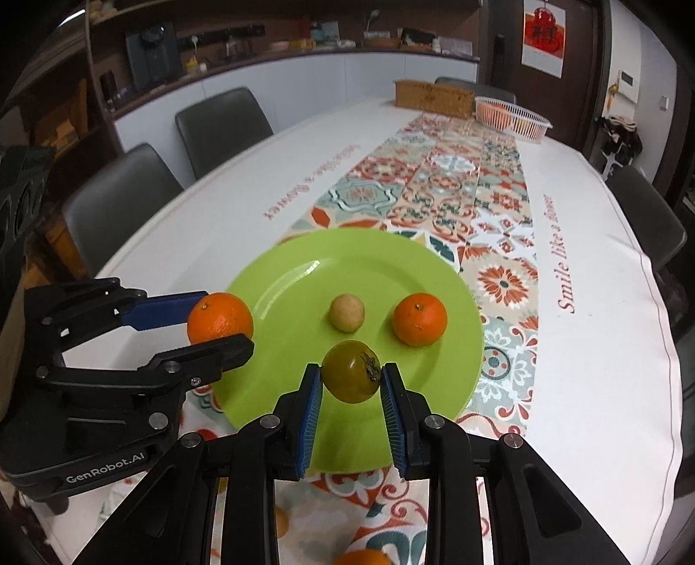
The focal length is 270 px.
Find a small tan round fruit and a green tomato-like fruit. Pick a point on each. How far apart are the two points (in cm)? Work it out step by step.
Small tan round fruit: pixel (346, 312), depth ~ 20.2 cm
Green tomato-like fruit: pixel (352, 377), depth ~ 11.2 cm
Gap across the image ~ 2.4 cm
Depth gap = 20.2 - 11.2 = 9.0 cm
Total distance = sqrt(gap across the image**2 + depth gap**2) = sqrt(2.4**2 + 9.0**2) = 9.3 cm
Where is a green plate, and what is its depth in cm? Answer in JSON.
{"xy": [296, 287], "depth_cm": 24.5}
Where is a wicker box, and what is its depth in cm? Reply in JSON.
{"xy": [433, 98], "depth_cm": 64.5}
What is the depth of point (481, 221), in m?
0.308
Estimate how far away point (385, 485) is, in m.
0.146
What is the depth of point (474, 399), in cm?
17.8
